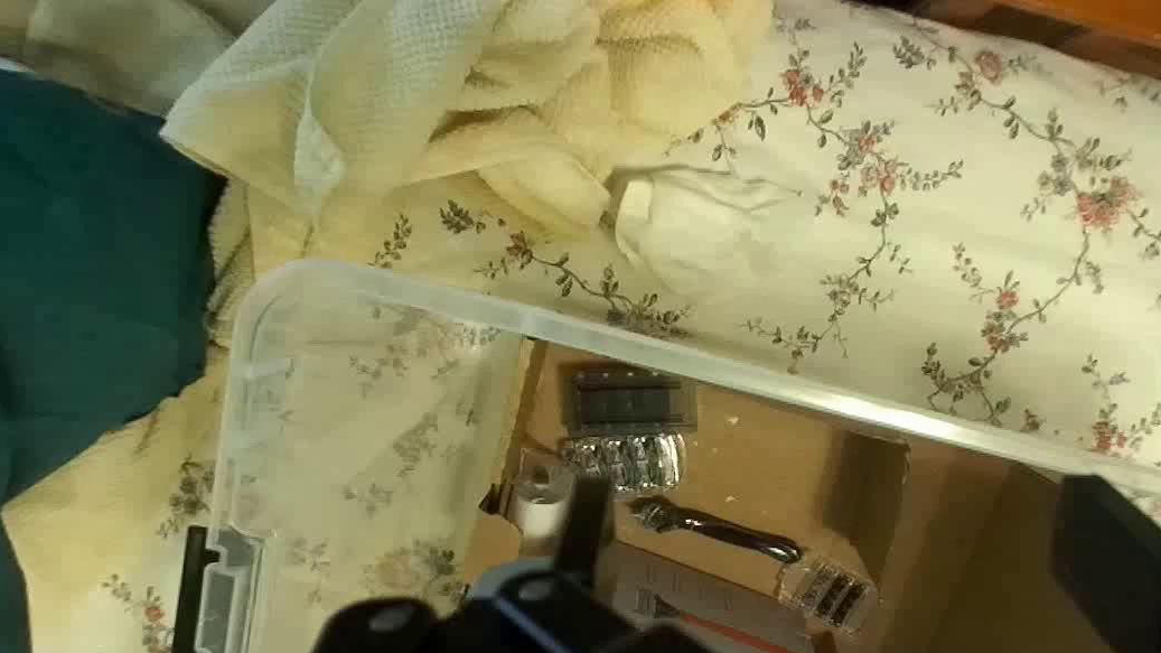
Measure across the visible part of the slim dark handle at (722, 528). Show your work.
True size ≈ 9.8 cm
Endpoints: (677, 512), (800, 556)
Size in pixels = √((800 − 677)² + (556 − 512)²) = 131 px
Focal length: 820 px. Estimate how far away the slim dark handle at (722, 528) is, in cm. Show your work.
Distance = focal length × true size ÷ size in pixels = 820 × 9.8 ÷ 131 = 61.3 cm
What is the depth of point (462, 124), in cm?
45.1
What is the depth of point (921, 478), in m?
0.603
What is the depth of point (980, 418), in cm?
59.9
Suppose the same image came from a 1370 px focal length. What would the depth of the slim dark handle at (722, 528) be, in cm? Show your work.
Distance = focal length × true size ÷ size in pixels = 1370 × 9.8 ÷ 131 = 102.5 cm
